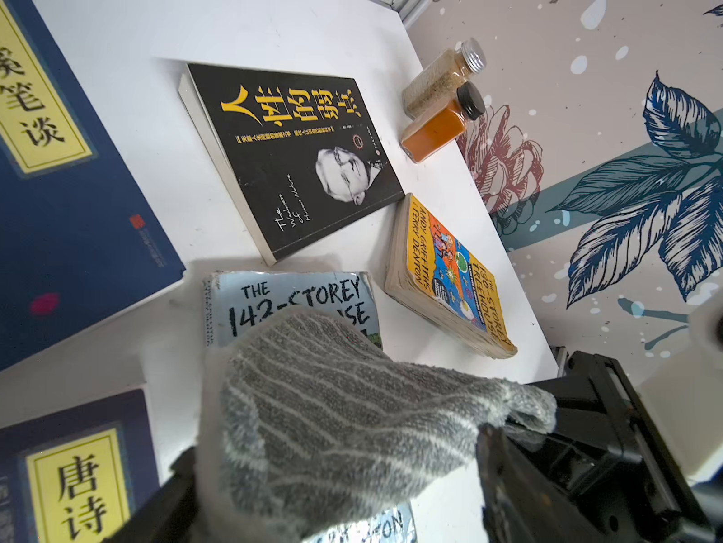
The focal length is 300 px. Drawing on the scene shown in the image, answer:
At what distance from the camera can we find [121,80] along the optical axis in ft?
0.671

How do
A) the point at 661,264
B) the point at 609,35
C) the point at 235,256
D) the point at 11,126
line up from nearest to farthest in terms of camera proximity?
the point at 11,126
the point at 235,256
the point at 609,35
the point at 661,264

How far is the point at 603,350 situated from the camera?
616 millimetres

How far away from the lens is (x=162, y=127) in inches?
8.49

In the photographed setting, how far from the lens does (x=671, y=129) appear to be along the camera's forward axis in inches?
18.08

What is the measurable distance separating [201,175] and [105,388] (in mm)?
144

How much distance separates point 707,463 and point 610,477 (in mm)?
40

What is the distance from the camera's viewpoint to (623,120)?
48.6cm

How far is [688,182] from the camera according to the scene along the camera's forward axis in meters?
0.469

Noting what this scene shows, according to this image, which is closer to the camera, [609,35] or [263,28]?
[263,28]

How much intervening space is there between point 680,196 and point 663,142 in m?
0.082

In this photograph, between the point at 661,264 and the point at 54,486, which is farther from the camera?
the point at 661,264

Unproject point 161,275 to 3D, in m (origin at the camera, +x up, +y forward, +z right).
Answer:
(-0.002, 0.170, -0.114)

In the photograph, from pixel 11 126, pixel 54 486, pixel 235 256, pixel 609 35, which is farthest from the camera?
pixel 609 35

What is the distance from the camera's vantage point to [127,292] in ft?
0.527

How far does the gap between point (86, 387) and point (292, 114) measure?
0.245m

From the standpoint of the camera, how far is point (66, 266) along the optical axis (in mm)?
149

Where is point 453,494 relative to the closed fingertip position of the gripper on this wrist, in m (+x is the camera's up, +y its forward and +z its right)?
(-0.163, 0.219, 0.095)

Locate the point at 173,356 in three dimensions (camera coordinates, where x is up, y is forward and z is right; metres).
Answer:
(-0.049, 0.184, -0.116)

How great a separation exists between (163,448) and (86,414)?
5.6 centimetres

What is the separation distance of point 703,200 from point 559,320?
0.921 ft

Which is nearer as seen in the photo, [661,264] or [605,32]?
[605,32]

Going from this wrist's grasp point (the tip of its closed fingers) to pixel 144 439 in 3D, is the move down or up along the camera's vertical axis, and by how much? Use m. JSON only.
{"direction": "down", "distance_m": 0.021}

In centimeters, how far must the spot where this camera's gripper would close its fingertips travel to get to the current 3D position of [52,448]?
12.8

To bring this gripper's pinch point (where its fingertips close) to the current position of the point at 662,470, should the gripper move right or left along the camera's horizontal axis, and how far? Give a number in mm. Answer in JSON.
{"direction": "right", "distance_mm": 153}

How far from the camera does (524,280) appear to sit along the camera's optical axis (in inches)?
25.97

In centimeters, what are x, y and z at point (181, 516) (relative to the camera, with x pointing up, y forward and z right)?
(-5.2, 6.8, -4.1)
